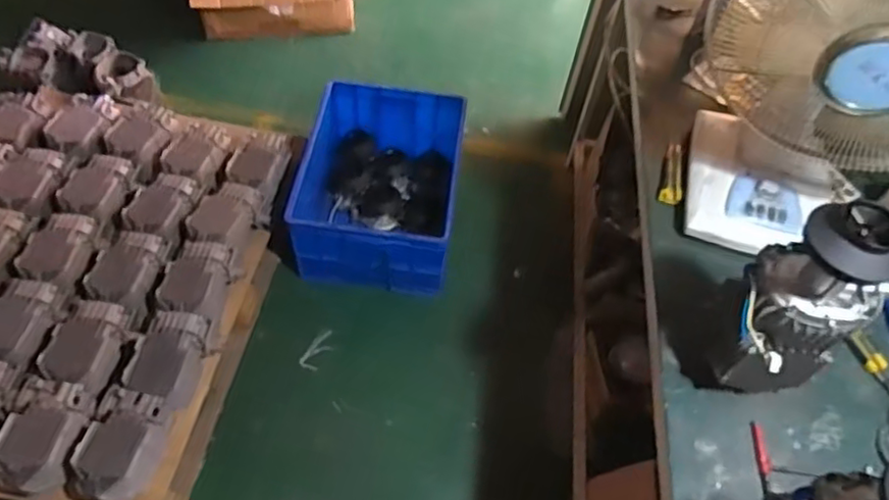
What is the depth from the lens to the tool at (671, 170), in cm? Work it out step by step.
Edge pixels: (679, 143), (668, 204)
Actual span across the line of sight ≈ 11.3 cm
Span in pixels = √((679 − 668)² + (204 − 143)²) = 62 px
Focal length ≈ 640 px
Distance from the camera = focal length × actual span ÷ span in pixels = 640 × 11.3 ÷ 62 = 116.6 cm
